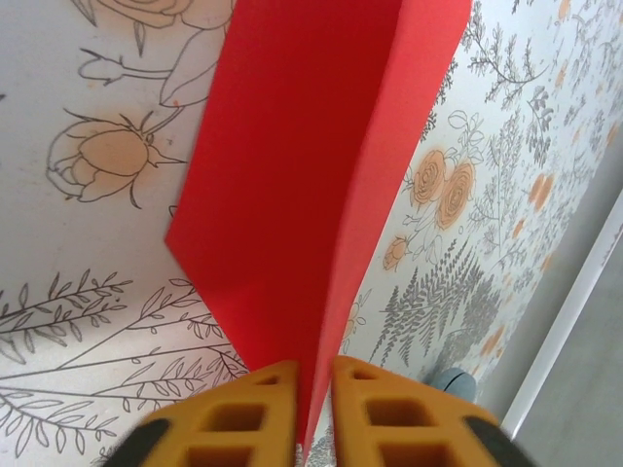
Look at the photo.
The distance of point (221, 111) from the creased paper located at (303, 195) is about 2.6 cm.
In camera coordinates, point (25, 75) has a depth of 6.4 cm.
Along the camera's viewing axis, the creased paper located at (303, 195) is 7.7 cm out.
Point (23, 192) appears at a camera distance of 7.0 cm.
The estimated depth of point (463, 283) from the camera is 29.3 cm.
Measured point to point, point (579, 449) and point (260, 239) are 73.3 cm apart.
Point (221, 111) lies at roughly 8.2 cm from the camera.
In the real scene, point (463, 283) and point (25, 75) are separated by 29.1 cm, point to point.
